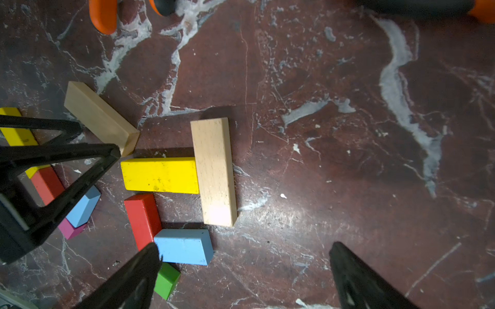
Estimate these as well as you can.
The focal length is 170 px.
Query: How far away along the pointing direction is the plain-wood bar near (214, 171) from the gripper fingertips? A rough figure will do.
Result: Looks like 6 centimeters.
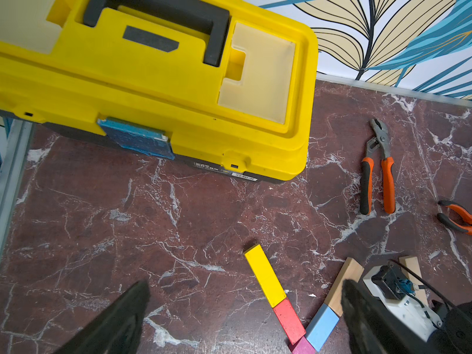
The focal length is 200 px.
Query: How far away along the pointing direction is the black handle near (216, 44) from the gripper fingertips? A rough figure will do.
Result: Looks like 17 centimeters.
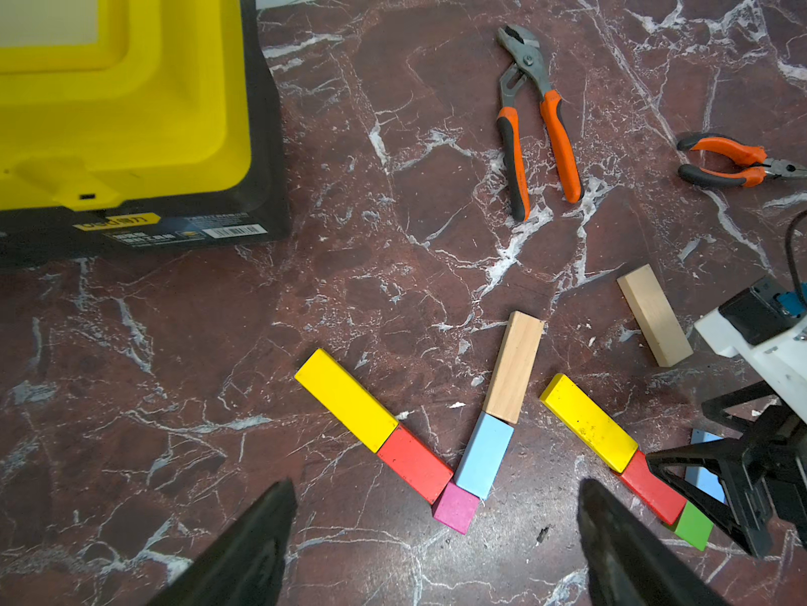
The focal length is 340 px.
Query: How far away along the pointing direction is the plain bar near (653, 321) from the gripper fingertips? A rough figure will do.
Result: Looks like 22 centimeters.
